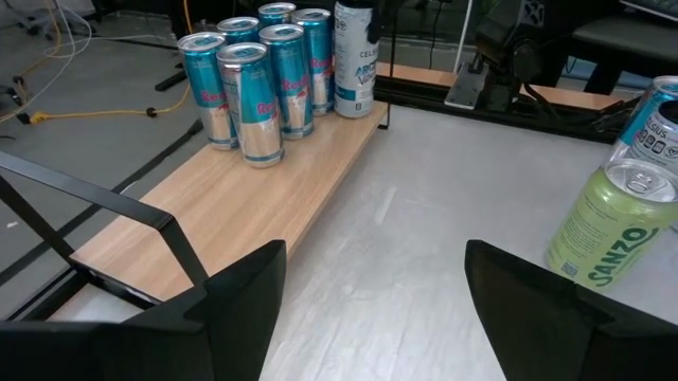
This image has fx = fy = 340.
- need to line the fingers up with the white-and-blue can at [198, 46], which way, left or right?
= left
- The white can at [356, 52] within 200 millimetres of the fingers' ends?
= No
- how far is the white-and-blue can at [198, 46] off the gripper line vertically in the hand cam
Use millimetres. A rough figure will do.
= 80 up
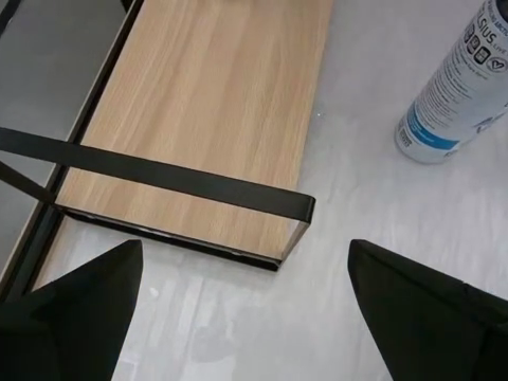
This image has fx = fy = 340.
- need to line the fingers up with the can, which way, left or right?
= right
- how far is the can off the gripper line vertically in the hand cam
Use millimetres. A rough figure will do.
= 54 up
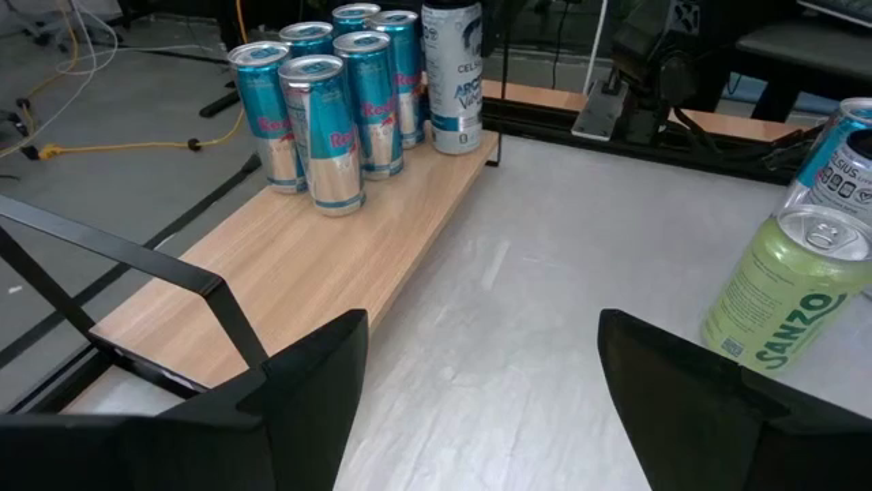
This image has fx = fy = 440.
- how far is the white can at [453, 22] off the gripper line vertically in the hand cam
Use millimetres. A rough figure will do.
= 113 up
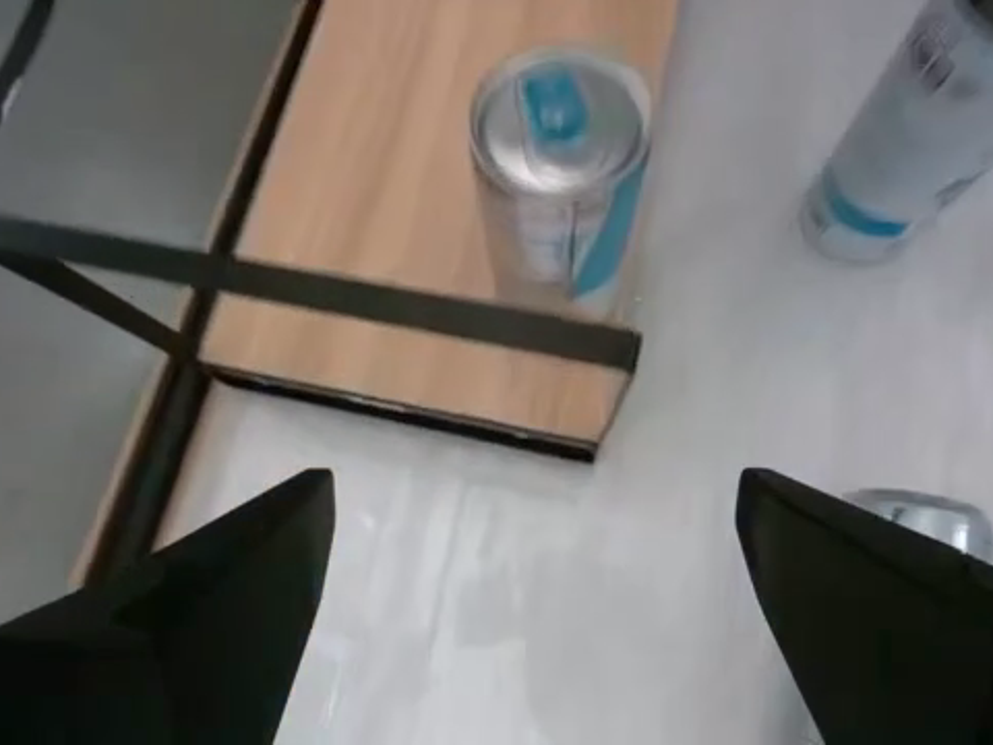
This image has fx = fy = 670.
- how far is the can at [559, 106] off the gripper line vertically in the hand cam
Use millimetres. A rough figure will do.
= 63 up
